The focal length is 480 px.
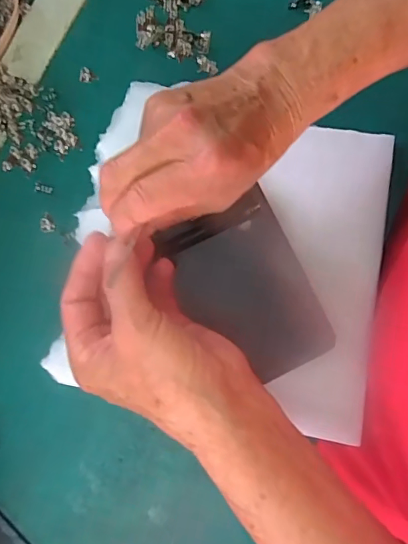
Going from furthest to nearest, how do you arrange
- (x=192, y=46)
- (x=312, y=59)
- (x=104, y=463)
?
(x=192, y=46) > (x=104, y=463) > (x=312, y=59)

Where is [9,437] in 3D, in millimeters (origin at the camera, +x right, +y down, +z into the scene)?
(-134, 111, 336)

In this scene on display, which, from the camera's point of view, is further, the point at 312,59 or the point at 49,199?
the point at 49,199

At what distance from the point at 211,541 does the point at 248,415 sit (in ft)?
0.465

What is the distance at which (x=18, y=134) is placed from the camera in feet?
1.185

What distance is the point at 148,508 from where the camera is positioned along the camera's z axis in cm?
33.1

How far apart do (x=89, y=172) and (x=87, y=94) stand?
0.067 m

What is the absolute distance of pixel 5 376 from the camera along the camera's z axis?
34.7 cm

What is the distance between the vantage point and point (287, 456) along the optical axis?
0.245 m

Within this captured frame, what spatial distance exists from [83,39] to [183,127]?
219 millimetres

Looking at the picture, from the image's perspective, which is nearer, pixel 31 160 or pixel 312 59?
pixel 312 59

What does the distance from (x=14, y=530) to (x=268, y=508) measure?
0.189m

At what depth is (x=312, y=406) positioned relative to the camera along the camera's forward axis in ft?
1.099

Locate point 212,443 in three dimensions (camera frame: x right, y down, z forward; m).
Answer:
(0.003, 0.076, 0.229)

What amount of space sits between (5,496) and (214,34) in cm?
37.8

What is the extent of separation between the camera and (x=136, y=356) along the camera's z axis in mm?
232

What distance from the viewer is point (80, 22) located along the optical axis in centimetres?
38.1

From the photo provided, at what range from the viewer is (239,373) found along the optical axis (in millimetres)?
249

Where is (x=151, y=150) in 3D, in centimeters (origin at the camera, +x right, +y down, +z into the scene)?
(-2.6, -6.1, 23.0)

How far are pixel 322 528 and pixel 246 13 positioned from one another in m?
0.372

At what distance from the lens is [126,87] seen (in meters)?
0.375

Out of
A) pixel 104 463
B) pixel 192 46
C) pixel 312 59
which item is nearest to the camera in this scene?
pixel 312 59

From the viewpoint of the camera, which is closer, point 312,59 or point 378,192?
point 312,59
